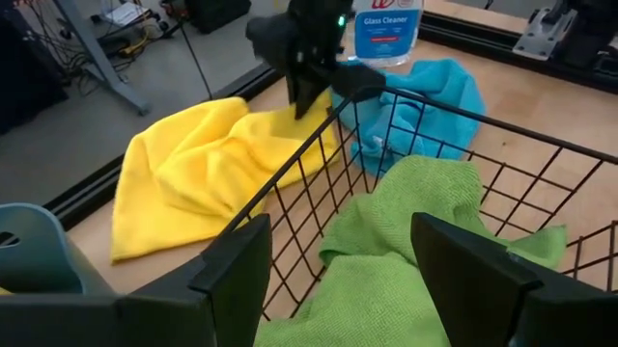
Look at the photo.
Looking at the picture, would you say the blue towel located at [438, 80] is left or right of the yellow towel located at [203, 159]?
right
Quick one: in the image, is the green towel located at [370, 308] right of the yellow towel located at [203, 159] or left of it?
right
If the robot picked up the green towel located at [370, 308] and carried it to the blue towel located at [438, 80], would that object end up farther from the camera or closer to it than where it started?
farther
Which way, up or down in the image, would the yellow towel located at [203, 159] have to slide to end up at the blue towel located at [438, 80]?
up
which direction in depth does the green towel located at [370, 308] travel to get to the yellow towel located at [203, 159]: farther from the camera or closer to it?
farther
